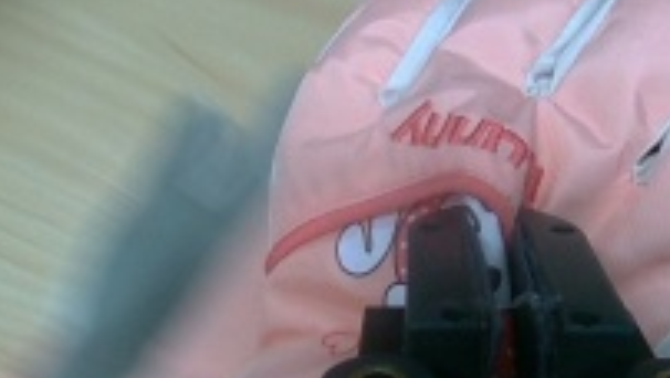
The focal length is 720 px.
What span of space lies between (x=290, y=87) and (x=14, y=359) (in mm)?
145

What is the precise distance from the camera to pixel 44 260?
0.269 m

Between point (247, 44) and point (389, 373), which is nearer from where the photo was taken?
point (389, 373)

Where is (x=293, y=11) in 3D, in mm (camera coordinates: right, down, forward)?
(-17, -80, 336)

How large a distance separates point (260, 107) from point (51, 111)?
0.085 meters

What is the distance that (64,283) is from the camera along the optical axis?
0.262 metres

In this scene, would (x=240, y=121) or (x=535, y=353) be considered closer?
(x=535, y=353)

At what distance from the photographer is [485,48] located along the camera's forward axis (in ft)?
0.494

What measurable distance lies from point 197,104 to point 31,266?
0.090 meters

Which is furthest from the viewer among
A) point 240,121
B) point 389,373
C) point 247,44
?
point 247,44

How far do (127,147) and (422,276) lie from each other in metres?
0.228

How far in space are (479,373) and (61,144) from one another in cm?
25.8

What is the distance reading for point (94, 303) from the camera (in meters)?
0.256

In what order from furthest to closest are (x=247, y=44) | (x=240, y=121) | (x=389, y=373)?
(x=247, y=44)
(x=240, y=121)
(x=389, y=373)

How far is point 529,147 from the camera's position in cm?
13.3

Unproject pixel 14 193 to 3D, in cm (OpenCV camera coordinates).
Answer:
(-12.0, 0.2, 28.8)

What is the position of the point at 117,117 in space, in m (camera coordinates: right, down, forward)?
(-0.087, -0.028, 0.306)

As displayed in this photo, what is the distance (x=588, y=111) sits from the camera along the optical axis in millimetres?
132

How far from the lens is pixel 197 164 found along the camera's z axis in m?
0.289

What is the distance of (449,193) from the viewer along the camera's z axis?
13.3cm

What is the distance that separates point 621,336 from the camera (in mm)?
72

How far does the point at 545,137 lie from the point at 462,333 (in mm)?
69
